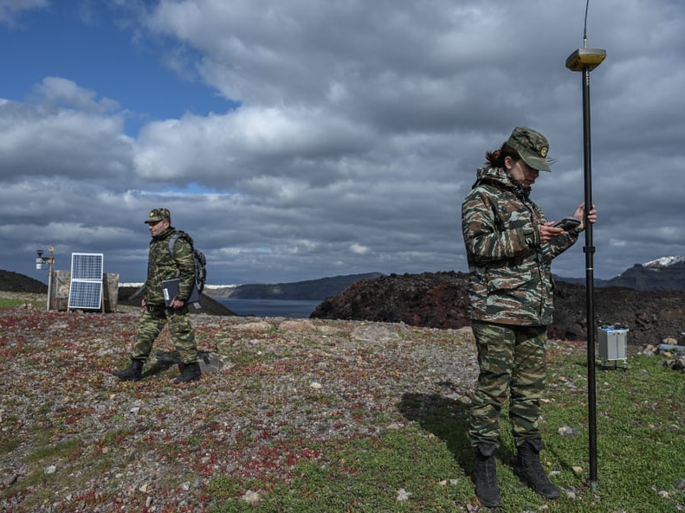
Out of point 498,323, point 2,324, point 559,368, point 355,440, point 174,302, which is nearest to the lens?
point 498,323

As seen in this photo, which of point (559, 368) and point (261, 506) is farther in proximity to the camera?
point (559, 368)

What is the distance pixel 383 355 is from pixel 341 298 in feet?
66.0

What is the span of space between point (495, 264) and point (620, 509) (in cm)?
269

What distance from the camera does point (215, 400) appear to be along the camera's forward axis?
28.1ft

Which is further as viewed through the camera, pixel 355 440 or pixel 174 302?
pixel 174 302

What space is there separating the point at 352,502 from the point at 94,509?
2731mm

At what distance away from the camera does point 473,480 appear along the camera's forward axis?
5.20m

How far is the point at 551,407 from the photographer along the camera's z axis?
7.93 meters

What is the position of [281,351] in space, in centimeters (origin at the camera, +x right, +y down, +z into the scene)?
(-146, 228, 1202)

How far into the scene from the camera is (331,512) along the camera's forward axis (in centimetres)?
482

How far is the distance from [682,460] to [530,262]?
3.43 metres

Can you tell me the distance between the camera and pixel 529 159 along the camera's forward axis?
469 centimetres

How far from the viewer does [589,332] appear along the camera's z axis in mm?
4977

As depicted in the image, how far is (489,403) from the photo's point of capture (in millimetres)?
4803

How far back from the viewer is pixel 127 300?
35.3 meters

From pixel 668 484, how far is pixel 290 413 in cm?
500

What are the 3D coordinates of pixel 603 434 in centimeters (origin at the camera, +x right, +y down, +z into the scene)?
(356, 244, 666)

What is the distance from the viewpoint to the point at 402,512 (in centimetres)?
473

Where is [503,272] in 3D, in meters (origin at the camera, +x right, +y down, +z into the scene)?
(1.53, 0.16, 4.68)

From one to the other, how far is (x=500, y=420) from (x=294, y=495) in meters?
3.33

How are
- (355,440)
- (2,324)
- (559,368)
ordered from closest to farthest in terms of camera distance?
(355,440) < (559,368) < (2,324)

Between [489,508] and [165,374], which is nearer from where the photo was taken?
[489,508]
